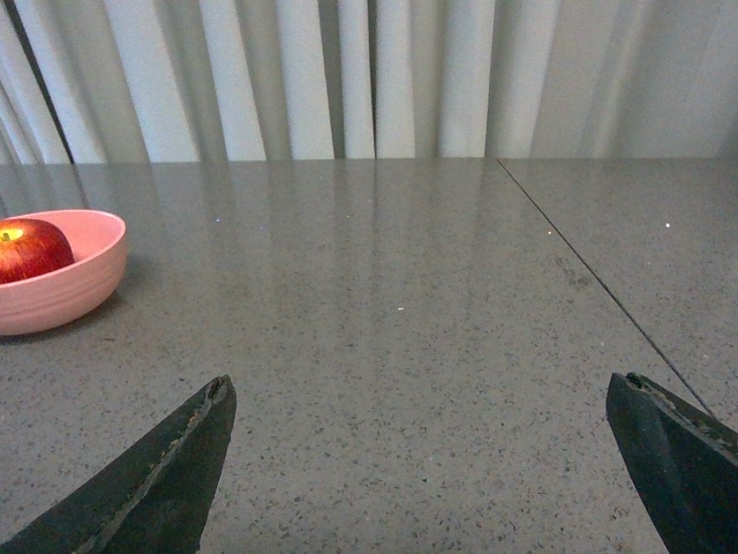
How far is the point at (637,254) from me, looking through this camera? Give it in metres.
Depth: 0.434 metres.
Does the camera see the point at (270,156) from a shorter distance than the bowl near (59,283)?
No
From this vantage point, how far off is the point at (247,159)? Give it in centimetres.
Approximately 73.1 centimetres.
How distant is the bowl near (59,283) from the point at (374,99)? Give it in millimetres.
The distance is about 540 millimetres.
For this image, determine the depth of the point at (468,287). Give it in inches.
I'd estimate 15.0 inches.
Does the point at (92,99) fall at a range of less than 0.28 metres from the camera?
No
